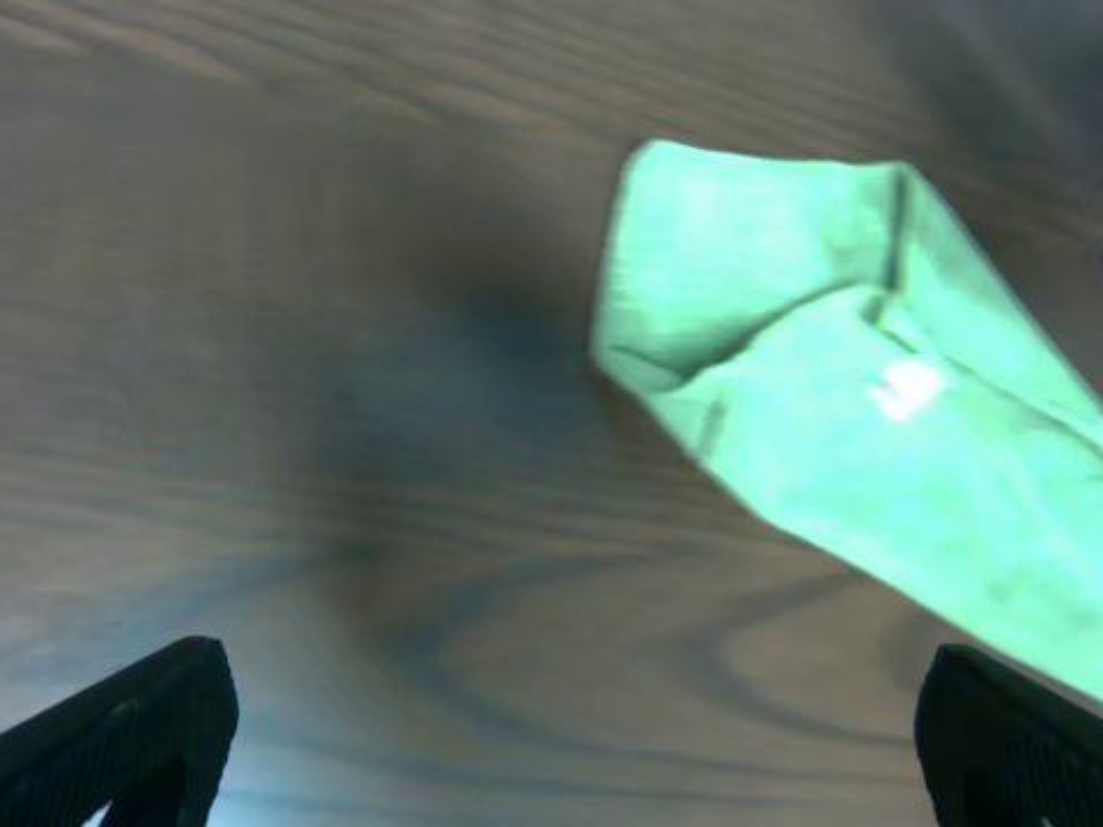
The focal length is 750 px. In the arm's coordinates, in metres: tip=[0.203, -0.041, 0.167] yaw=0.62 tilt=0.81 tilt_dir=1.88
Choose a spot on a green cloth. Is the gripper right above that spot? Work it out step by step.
Green cloth: pixel (821, 336)
Where the gripper would land: (405, 656)
Offset right in the image ~ 0.175 m
Offset up in the image ~ 0.140 m
Image right, in the arm's axes = (cos(yaw), sin(yaw)) = (cos(0.62), sin(0.62)) = (0.814, 0.581)
Image up, in the arm's axes = (-sin(yaw), cos(yaw)) = (-0.581, 0.814)
Move = offset right * image right + offset up * image up = 0.175 * (0.814, 0.581) + 0.140 * (-0.581, 0.814) = (0.061, 0.216) m
New position = tip + move = (0.203, -0.041) + (0.061, 0.216) = (0.264, 0.175) m
Distance to move = sqrt(0.061**2 + 0.216**2) = 0.224 m
Lined up (within 0.02 m)? 0.224 >= 0.02, so no
